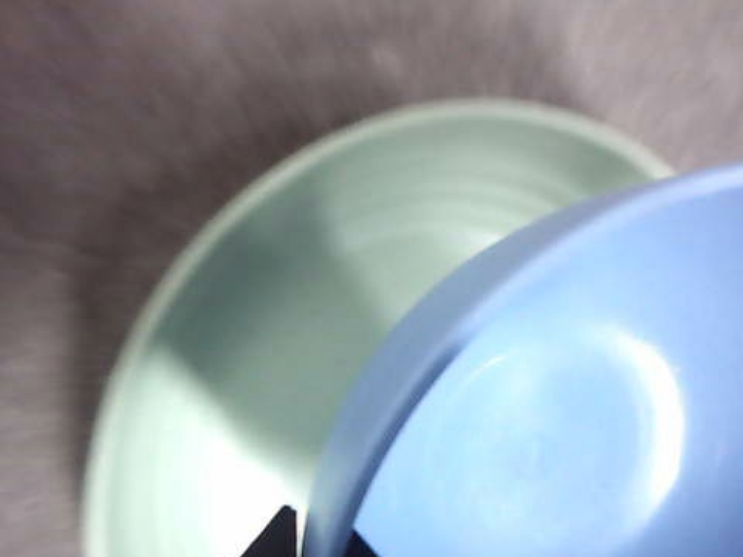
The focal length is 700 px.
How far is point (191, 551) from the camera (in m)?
0.187
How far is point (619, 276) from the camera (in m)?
0.144
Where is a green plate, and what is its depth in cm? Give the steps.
Pixel: (243, 355)
Edges: (84, 523), (538, 105)
Size in pixels = sqrt((538 - 84)^2 + (523 - 105)^2) = 617 px
Actual size: about 15.2 cm
Distance = focal length * actual size / size in pixels = 700 * 15.2 / 617 = 17.2 cm
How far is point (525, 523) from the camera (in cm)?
17.0
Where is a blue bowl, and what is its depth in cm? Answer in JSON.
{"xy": [561, 449], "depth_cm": 16.8}
